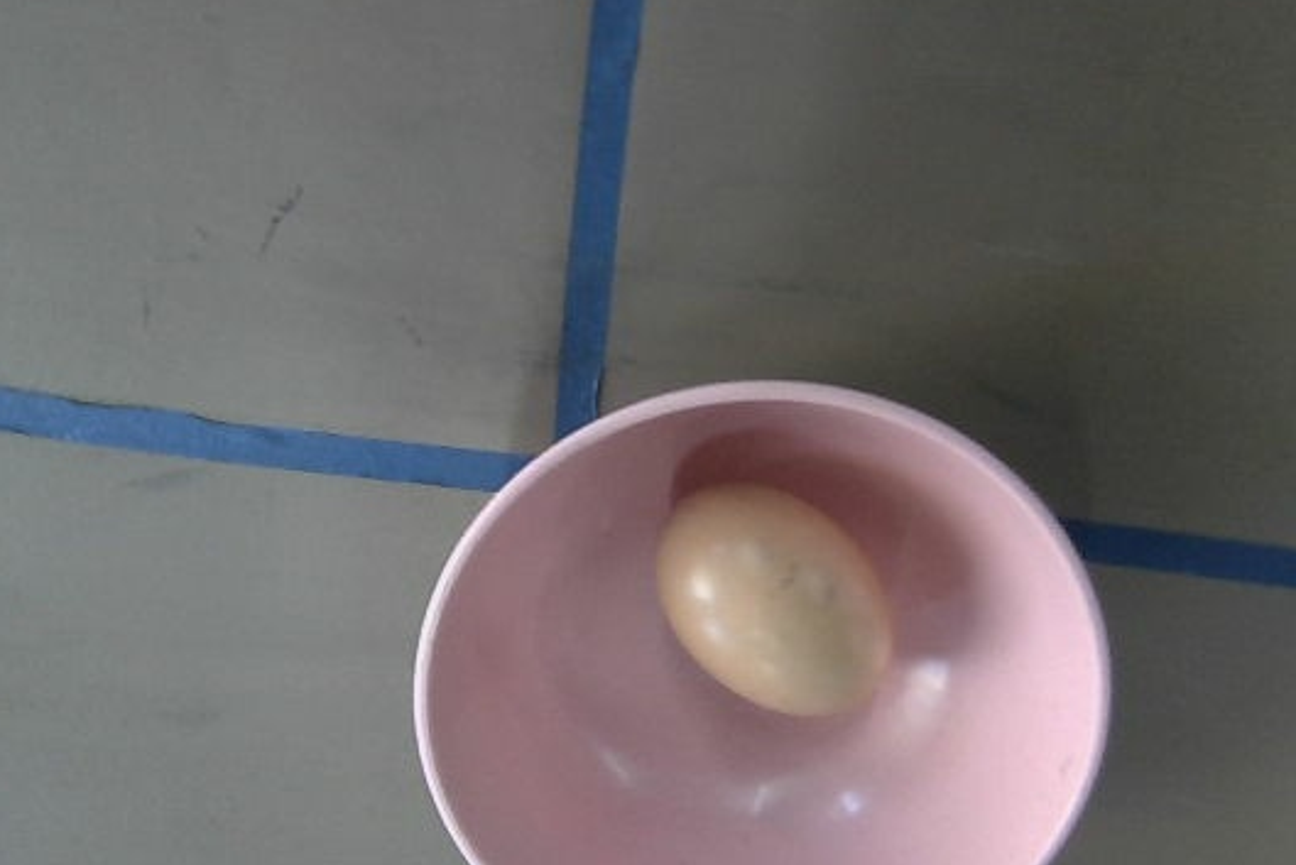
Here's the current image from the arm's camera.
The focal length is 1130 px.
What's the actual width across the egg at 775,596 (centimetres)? 5.6 cm
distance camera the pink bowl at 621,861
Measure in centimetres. 26.0 cm
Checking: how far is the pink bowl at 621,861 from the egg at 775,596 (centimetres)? 7.3 cm
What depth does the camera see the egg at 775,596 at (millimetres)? 239 mm
